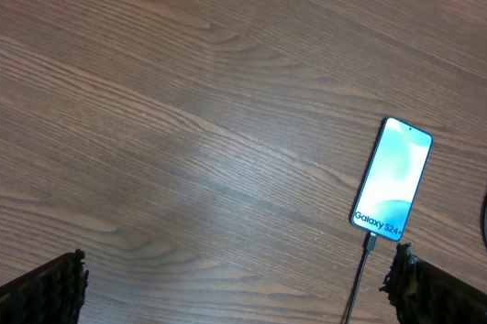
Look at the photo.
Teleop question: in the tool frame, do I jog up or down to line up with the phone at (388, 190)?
Move down.
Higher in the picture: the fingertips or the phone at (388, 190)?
The phone at (388, 190) is higher in the picture.
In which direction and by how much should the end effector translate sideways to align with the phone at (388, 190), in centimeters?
Something like 21.3 cm to the right.
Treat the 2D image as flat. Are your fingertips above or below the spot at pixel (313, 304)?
In the 2D image, the fingertips are above the spot at pixel (313, 304).
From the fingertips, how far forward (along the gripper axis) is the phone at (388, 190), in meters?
0.271 m or so.
